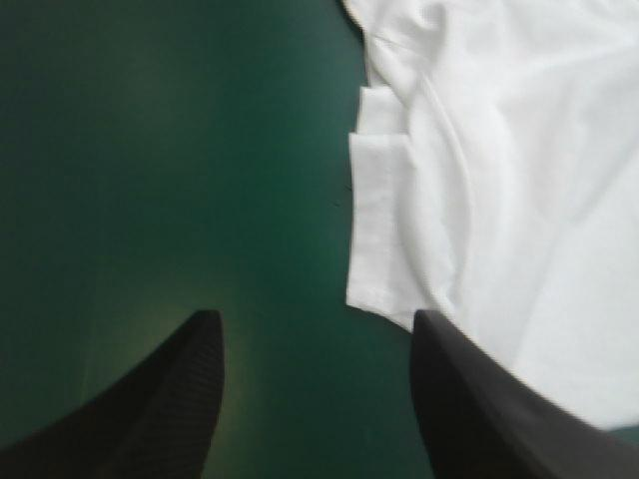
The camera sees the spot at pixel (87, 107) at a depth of 34.0 centimetres.
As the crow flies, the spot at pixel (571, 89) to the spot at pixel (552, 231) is 8.6 centimetres.
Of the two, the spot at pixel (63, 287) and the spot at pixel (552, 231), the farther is the spot at pixel (63, 287).
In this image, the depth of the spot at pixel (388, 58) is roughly 30.6 centimetres.
